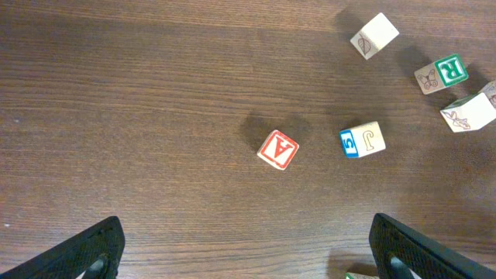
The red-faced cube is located 0.161m from the end effector's fingertips.
